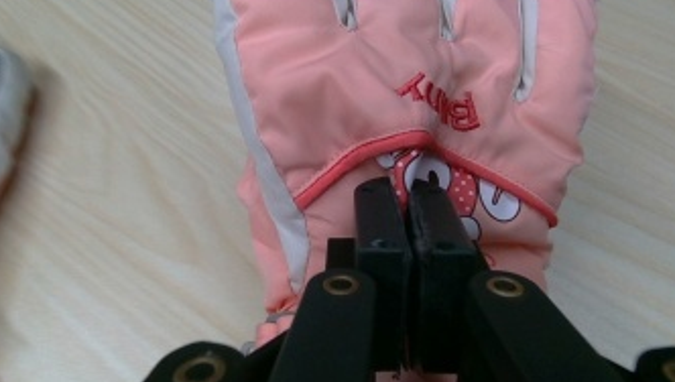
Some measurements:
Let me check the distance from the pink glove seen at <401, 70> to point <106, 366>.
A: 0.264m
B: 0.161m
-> B: 0.161m
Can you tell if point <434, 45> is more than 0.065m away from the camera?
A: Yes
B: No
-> A: Yes
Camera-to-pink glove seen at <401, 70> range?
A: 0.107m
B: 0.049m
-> A: 0.107m
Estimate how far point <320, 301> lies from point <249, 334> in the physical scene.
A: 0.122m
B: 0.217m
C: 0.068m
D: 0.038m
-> A: 0.122m
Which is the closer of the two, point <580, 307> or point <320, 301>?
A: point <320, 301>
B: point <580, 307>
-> A: point <320, 301>
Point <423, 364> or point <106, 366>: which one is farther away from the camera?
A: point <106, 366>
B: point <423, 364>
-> A: point <106, 366>
